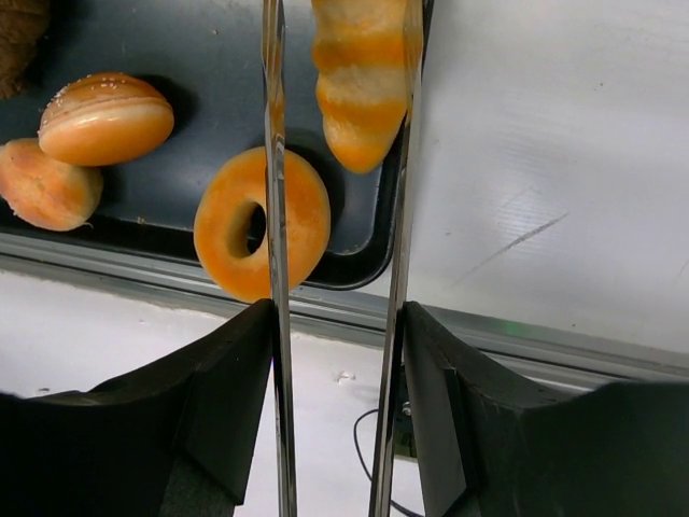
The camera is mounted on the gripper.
Is there more horizontal room between the black tray near <195, 49> and the right edge of the photo than between it and the left edge? Yes
Scanning this image right to left, as in Arabic, would you reach the round bun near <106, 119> after or before the centre? After
Were the photo reflected across its vertical midline, where would the black tray near <195, 49> end up, left or right? Right
